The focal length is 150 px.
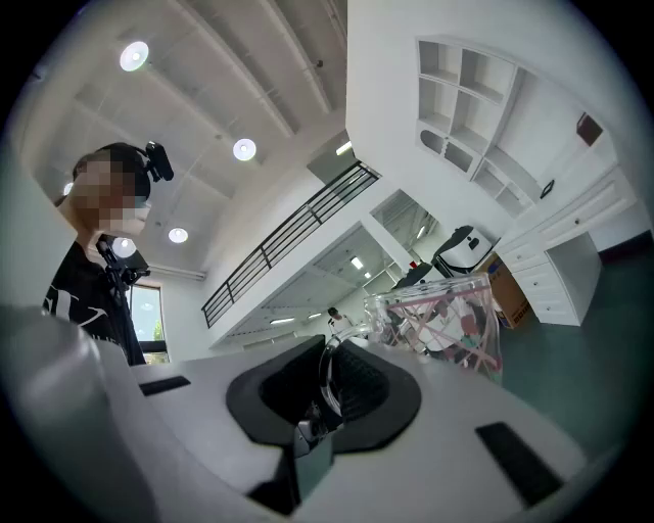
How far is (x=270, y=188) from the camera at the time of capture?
405.9 centimetres

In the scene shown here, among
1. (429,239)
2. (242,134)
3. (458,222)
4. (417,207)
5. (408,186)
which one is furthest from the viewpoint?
(429,239)

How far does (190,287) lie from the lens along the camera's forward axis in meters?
3.951

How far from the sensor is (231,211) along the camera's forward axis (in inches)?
167.54

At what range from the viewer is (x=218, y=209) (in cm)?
410.7

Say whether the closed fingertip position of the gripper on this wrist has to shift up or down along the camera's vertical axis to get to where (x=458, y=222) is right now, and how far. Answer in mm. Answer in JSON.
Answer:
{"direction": "up", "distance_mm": 606}

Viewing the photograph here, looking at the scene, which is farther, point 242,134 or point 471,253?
point 242,134

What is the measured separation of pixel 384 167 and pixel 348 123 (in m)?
1.062

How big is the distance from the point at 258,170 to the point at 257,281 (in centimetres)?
326.1

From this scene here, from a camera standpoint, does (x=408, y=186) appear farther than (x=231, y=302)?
No

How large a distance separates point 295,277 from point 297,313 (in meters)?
2.971

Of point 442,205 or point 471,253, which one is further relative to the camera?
point 442,205

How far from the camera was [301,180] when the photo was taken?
3859 mm

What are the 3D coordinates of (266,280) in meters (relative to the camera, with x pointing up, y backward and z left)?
(-0.441, -3.258, 1.376)

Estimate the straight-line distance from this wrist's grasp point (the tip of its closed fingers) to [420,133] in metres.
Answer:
1.835

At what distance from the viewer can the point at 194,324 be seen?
3.467 m

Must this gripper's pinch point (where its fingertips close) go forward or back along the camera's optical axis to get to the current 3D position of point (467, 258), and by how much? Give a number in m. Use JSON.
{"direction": "forward", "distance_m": 1.265}

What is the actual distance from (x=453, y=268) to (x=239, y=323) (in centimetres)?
442.8

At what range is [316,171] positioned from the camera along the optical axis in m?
3.936

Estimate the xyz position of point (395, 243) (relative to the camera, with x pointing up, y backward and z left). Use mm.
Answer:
(284, -2490, -1138)

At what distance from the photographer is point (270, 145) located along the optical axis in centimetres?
364.2

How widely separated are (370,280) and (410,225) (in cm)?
312.4

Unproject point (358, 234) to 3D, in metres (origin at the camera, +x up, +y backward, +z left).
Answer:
(0.621, -3.629, -0.703)

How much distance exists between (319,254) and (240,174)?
3487 millimetres

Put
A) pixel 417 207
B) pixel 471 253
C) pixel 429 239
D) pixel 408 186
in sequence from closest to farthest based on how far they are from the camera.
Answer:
pixel 471 253, pixel 408 186, pixel 417 207, pixel 429 239

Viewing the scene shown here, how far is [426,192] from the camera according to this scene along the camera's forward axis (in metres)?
2.046

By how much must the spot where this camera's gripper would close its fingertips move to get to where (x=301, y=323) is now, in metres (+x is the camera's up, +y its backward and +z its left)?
(-2.647, -6.208, 1.139)
